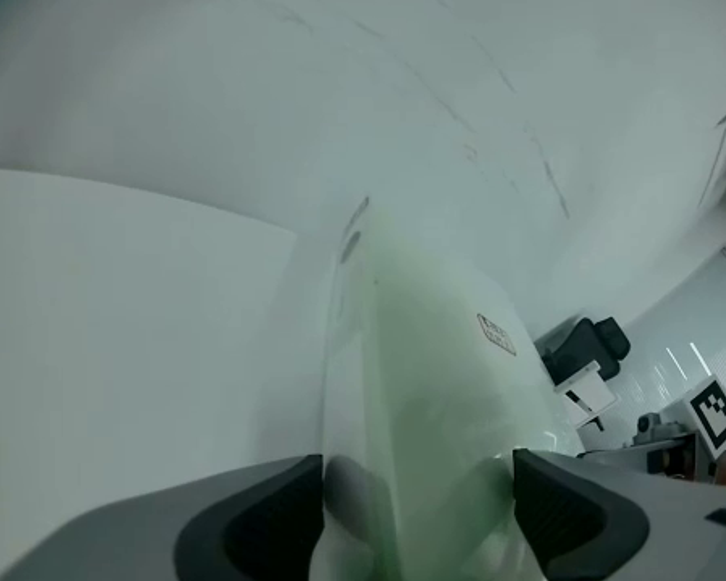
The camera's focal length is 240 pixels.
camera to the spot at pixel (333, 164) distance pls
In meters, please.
Around 0.398m

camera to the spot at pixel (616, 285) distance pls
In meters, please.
Around 1.156m

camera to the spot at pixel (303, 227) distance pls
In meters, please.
Around 0.473m

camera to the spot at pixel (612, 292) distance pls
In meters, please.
Around 1.224m

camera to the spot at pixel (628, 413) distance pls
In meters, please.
Around 1.048m

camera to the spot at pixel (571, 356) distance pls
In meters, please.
Around 1.287m

